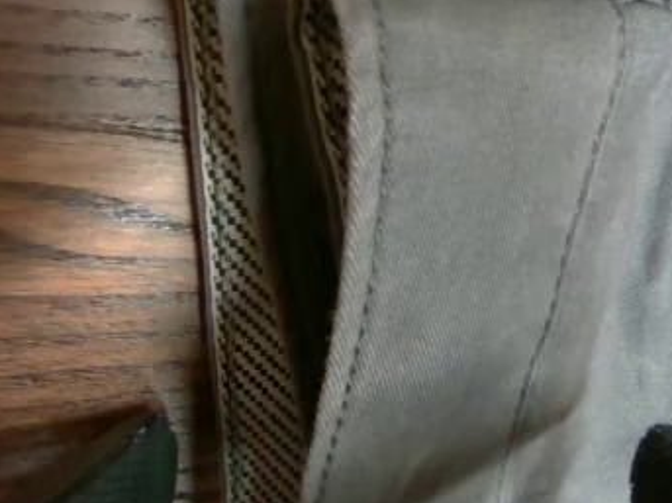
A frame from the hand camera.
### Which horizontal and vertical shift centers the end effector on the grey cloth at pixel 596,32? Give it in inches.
right by 0.9 in and up by 2.3 in

